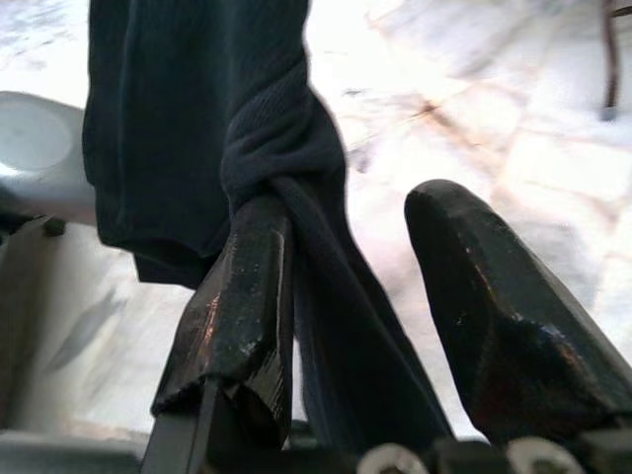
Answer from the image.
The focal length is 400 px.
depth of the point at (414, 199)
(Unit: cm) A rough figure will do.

9 centimetres.

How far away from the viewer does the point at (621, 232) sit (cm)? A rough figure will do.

80 centimetres.

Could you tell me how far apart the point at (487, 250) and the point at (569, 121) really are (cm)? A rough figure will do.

104 centimetres.

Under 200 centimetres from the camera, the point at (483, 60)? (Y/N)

Y.

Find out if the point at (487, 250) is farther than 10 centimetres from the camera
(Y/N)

N.

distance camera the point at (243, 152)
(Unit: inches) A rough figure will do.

4 inches.

